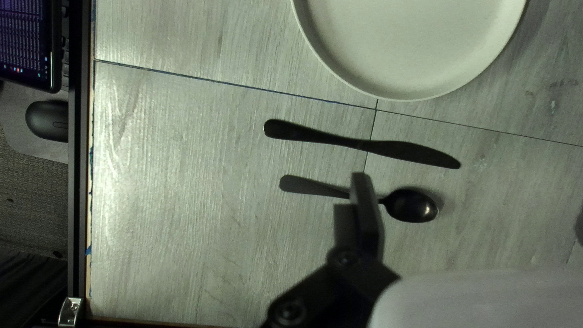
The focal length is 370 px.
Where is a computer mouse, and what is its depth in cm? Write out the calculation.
Pixel: (46, 120)
Opposite edges: (46, 101), (46, 138)
Size in pixels = 138 - 101 = 37 px
Real size: about 8.4 cm
Distance from the camera = focal length * real size / size in pixels = 370 * 8.4 / 37 = 84.0 cm
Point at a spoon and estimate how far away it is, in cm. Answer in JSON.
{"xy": [412, 205], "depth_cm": 45.7}
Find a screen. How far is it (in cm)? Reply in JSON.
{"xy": [28, 41], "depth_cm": 36.4}
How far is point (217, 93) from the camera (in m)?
0.40
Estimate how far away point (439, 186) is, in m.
0.46
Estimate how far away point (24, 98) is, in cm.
85.2
